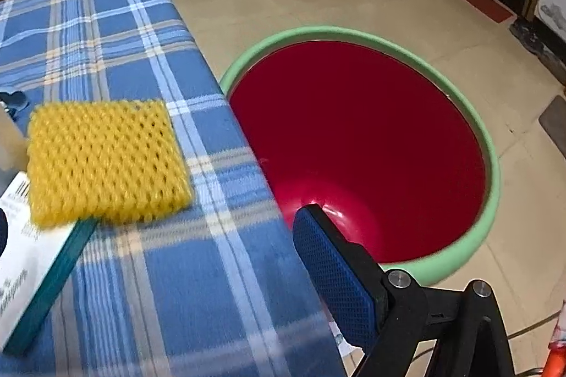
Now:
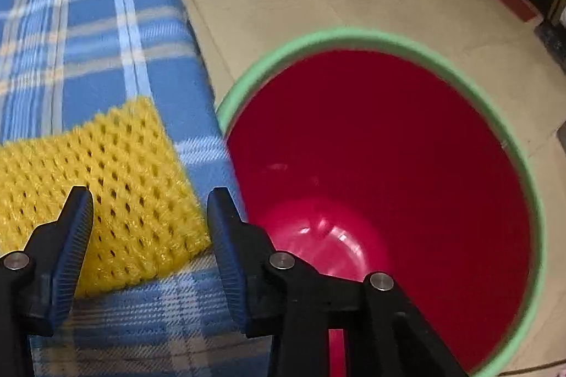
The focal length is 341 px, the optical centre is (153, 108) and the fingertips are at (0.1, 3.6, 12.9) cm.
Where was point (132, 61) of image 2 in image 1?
[155, 54]
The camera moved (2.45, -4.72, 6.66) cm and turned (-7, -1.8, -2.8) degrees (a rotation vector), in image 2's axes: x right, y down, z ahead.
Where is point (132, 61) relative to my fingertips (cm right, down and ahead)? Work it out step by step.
In image 1: (155, 54)
Lens distortion: small
With the camera's turn undone = (155, 54) rotated by (7, 1.8, 2.8) degrees = (170, 11)
Disparity in y = 11 - 61 = -50 px
Pixels from centre = 11 - 108 = -97 px
Depth = (focal length · move down - pixels from centre · move ahead) / disparity = (341 · (-4.72) - (-97) · 6.66) / (-50) = (-1609.52 - (-646.02)) / (-50) = -963.5 / (-50) = 19.3 cm
Right of the camera = (x - centre x) · depth / focal length = (132 - 153) · 19.3 / 341 = -1.2 cm
Down from the camera = (y - centre y) · depth / focal length = (61 - 108) · 19.3 / 341 = -2.7 cm
From the fingertips = (right, down, depth) - fingertips = (-1.2, -2.7, 19.3) - (0.1, 3.6, 12.9) = (-1.3, -6.3, 6.4) cm
Is that point where the fingertips would close? no
